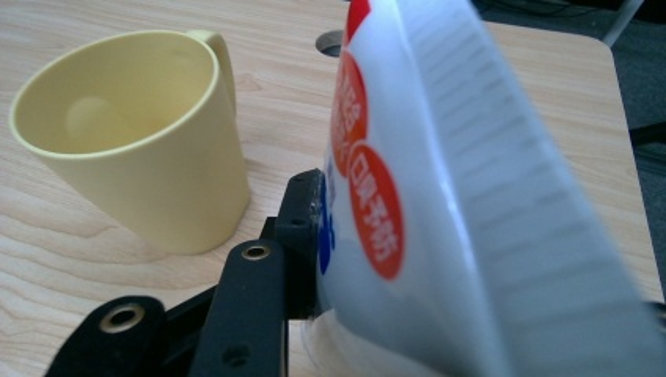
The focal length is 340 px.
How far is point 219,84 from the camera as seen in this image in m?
0.15

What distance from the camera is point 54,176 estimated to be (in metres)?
0.25

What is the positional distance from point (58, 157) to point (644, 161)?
1371 millimetres

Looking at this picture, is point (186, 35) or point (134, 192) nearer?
point (134, 192)

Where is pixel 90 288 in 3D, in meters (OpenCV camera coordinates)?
(-0.142, 0.059, 0.199)

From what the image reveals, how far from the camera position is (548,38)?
336 mm

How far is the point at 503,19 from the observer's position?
5.204 ft

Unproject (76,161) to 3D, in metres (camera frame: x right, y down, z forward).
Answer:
(-0.093, -0.010, 0.124)

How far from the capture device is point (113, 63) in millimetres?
176

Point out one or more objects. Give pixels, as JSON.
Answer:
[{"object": "white tube", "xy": [472, 195]}, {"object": "yellow mug", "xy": [134, 140]}]

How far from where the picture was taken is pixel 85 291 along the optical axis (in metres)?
0.20

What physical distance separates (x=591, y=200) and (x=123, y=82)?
29.5 cm

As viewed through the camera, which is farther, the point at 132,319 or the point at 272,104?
the point at 272,104

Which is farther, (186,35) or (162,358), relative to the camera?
(186,35)

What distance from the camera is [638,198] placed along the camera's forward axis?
0.736 ft

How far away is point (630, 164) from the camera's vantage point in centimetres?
24.2

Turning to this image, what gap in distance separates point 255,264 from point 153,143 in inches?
3.14

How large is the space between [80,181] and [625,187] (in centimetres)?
31.5
